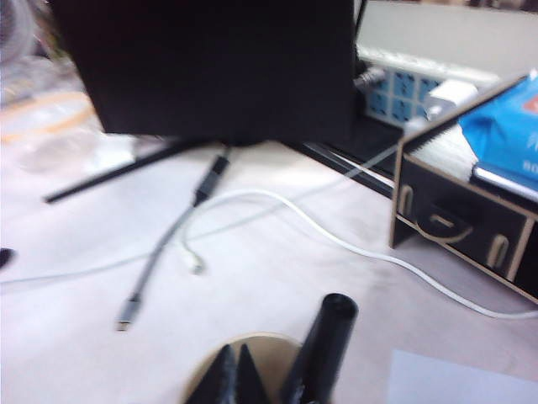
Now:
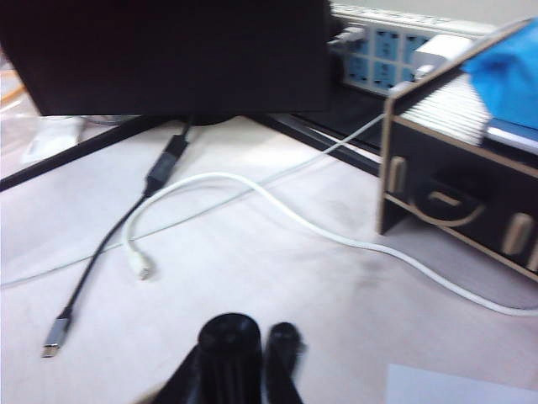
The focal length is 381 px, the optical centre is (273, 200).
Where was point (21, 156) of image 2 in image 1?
[84, 166]
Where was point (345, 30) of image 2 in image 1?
[369, 70]
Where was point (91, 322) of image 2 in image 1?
[154, 305]
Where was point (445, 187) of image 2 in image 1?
[443, 211]
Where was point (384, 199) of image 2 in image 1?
[395, 219]
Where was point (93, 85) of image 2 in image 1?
[153, 111]
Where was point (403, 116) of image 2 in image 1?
[411, 154]
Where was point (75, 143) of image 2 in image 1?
[130, 157]
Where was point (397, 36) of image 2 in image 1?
[413, 79]
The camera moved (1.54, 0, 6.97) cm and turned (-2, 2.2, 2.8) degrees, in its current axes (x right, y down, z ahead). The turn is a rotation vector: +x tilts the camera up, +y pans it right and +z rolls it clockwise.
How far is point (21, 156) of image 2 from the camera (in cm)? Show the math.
Same point in image 1: (84, 166)
Lens distortion: small
Corrected for the turn = (84, 166) rotated by (2, -2.2, -2.8) degrees = (63, 162)
Parallax in x = 63 − 21 = 42 px
Pixels from centre = 63 − 273 = -210 px
Depth = (focal length × move right − pixels from centre × move ahead) ÷ parallax = (381 × 1.54 − (-210) × 6.97) ÷ 42 = (586.74 − (-1463.7)) ÷ 42 = 2050.44 ÷ 42 = 48.8 cm
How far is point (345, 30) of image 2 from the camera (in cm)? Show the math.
Same point in image 1: (369, 70)
Lens distortion: small
Corrected for the turn = (369, 70) rotated by (2, -2.2, -2.8) degrees = (348, 52)
Parallax in y = 52 − 30 = 22 px
Pixels from centre = 52 − 200 = -148 px
Depth = (focal length × move down − pixels from centre × move ahead) ÷ parallax = (381 × 0 − (-148) × 6.97) ÷ 22 = (0 − (-1031.56)) ÷ 22 = 1031.56 ÷ 22 = 46.9 cm
